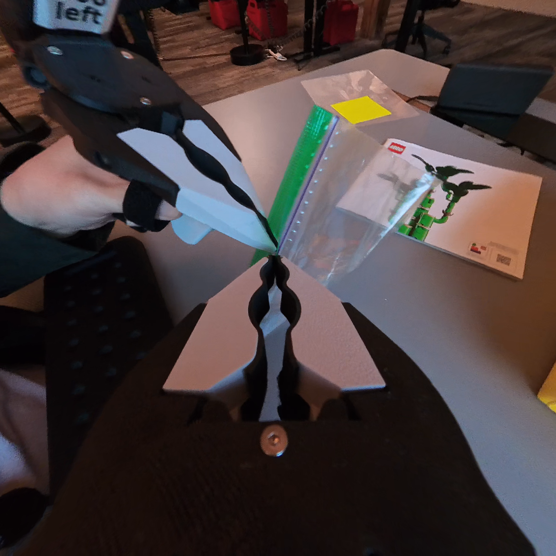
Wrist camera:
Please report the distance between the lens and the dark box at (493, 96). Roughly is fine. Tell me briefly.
Depth: 37 cm.
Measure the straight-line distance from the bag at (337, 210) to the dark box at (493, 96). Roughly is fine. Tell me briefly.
That's roughly 47 cm.
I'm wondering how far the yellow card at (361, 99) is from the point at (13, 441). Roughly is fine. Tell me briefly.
Looks like 64 cm.
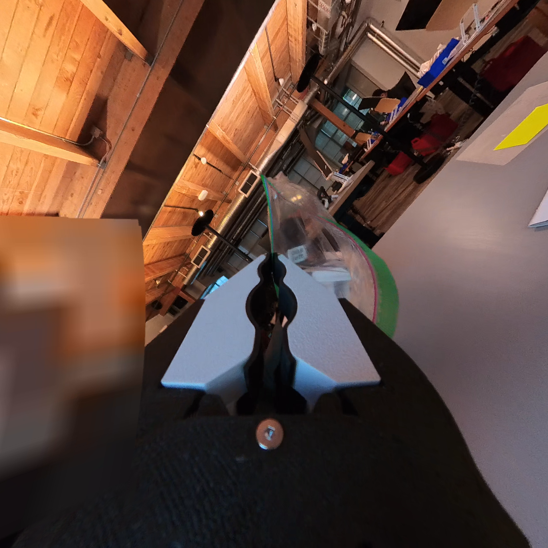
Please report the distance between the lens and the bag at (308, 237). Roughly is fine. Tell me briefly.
Depth: 16 cm.
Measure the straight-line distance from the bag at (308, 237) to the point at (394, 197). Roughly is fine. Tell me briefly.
That's roughly 391 cm.
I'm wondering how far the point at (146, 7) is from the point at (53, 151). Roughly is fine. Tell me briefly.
Looks like 172 cm.
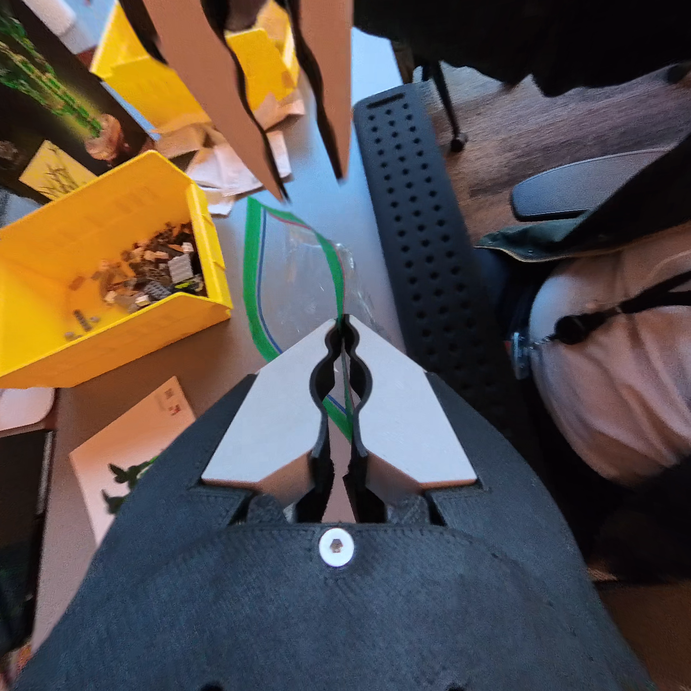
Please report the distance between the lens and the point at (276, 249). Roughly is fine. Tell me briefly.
Depth: 27 cm.
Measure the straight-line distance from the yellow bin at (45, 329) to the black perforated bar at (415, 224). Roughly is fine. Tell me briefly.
That's roughly 54 cm.
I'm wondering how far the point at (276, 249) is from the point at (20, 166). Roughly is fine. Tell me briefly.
Looks like 39 cm.
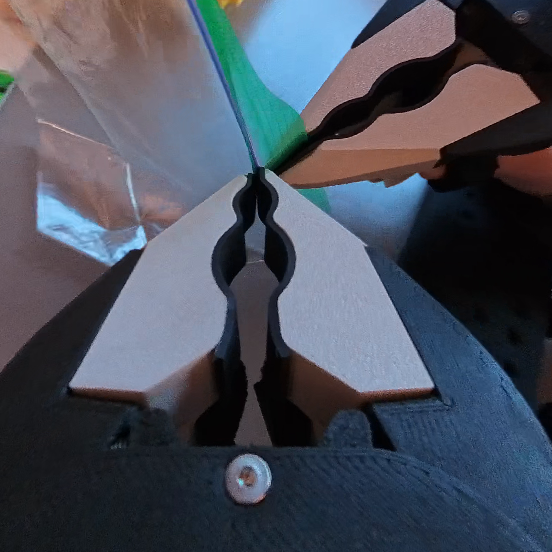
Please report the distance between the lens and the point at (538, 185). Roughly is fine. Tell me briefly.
Depth: 22 cm.
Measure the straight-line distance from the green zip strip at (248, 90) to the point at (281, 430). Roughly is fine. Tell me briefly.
That's roughly 16 cm.
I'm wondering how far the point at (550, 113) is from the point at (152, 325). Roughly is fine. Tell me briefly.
Looks like 15 cm.
